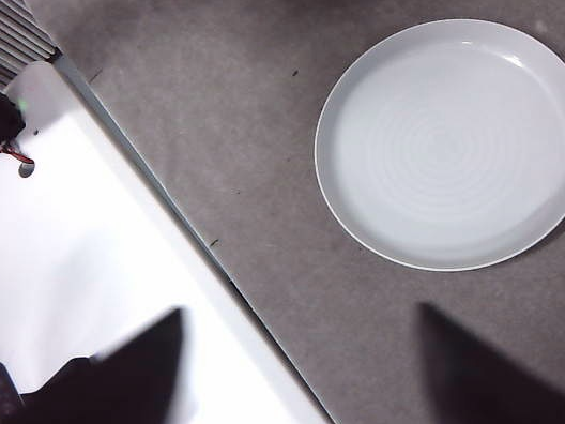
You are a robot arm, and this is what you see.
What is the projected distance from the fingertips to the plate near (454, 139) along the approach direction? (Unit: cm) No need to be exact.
24 cm

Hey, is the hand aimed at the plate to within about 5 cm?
nope

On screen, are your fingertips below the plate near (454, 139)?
yep

